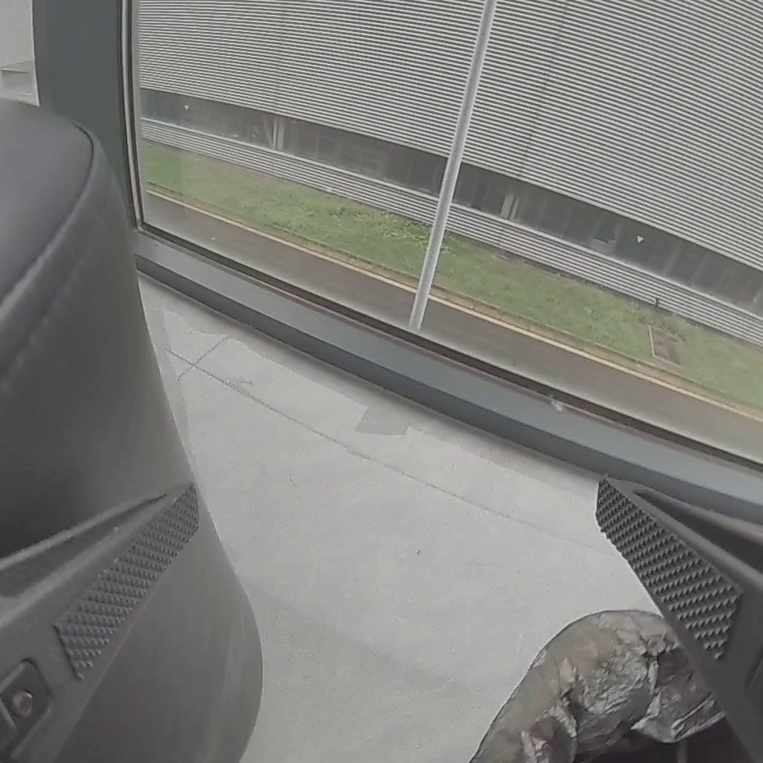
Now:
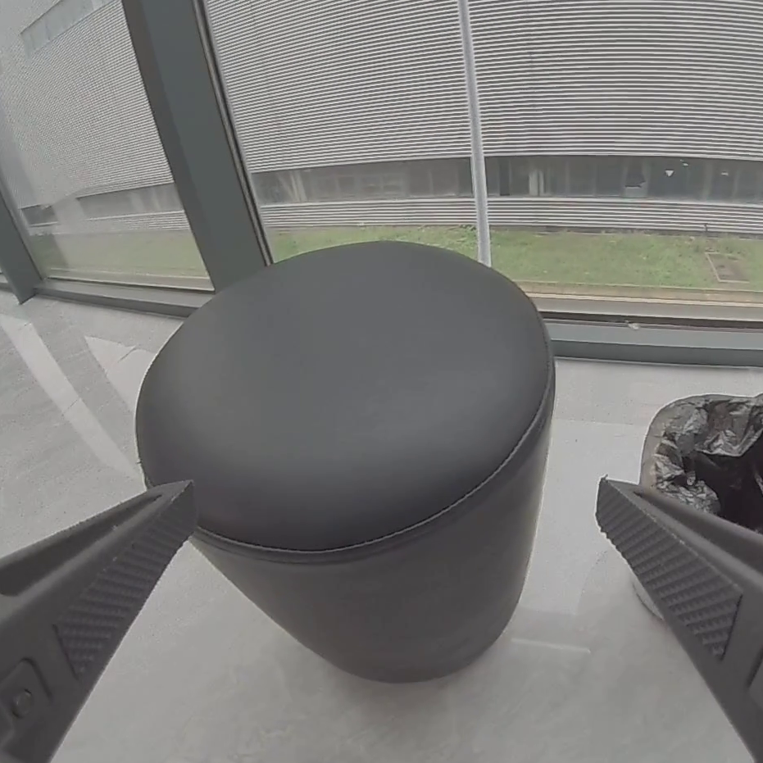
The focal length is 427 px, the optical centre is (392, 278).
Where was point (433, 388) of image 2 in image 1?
out of view
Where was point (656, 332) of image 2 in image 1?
[582, 423]
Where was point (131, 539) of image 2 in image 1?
on the gripper
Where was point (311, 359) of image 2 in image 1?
out of view
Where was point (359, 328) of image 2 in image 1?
out of view
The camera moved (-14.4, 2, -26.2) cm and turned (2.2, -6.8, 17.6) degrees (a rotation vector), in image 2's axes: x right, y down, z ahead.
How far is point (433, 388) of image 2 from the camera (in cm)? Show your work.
In image 1: out of view, so can't triangulate
Depth ≈ 24.7 cm
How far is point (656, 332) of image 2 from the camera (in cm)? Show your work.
In image 1: (582, 423)
Lens distortion: too large to triangulate
Depth ≈ 80.6 cm
